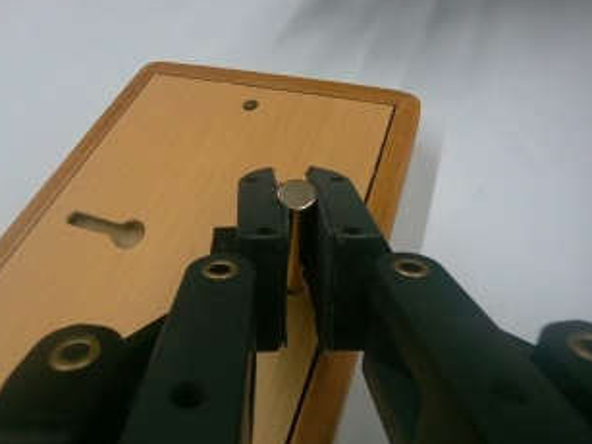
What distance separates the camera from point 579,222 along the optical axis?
14.6cm

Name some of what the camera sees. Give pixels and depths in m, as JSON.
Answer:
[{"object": "pin", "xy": [296, 199], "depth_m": 0.095}]

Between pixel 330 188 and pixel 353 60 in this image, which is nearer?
pixel 330 188

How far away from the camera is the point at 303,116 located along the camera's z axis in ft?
0.522

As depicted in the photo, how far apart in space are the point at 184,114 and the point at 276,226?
0.103 metres

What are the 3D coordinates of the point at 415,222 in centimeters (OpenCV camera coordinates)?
(4.2, 0.0, 15.2)

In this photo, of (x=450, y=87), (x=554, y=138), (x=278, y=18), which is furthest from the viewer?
(x=278, y=18)

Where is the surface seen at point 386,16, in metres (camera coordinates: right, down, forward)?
(0.050, -0.113, 0.235)

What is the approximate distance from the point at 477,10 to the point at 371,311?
210 millimetres

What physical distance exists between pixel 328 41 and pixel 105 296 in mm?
176

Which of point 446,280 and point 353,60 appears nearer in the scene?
point 446,280

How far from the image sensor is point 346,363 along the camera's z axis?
0.332ft

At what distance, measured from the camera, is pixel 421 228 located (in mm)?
150

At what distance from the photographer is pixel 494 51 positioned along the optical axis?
20.5cm

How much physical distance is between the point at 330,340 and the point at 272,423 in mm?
29

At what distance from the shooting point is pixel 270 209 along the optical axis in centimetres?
9.1

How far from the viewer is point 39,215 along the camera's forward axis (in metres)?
0.143

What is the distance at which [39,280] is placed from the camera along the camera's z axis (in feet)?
0.419
